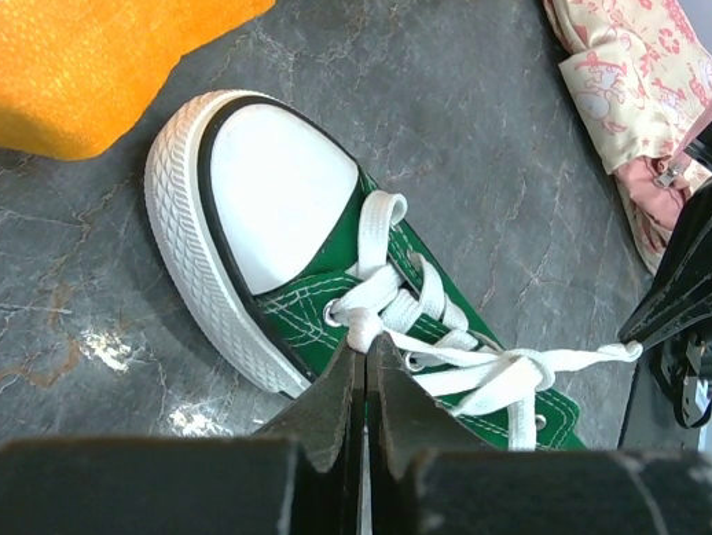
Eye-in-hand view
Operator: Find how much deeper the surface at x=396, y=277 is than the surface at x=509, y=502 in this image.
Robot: 15.8 centimetres
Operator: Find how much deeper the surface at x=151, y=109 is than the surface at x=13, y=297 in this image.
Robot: 3.9 centimetres
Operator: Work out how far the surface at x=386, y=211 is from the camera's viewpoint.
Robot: 18.4 centimetres
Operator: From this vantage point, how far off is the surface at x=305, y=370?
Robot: 17.9 centimetres
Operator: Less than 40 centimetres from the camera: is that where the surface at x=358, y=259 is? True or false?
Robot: True
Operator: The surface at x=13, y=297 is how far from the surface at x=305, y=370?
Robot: 8.8 centimetres
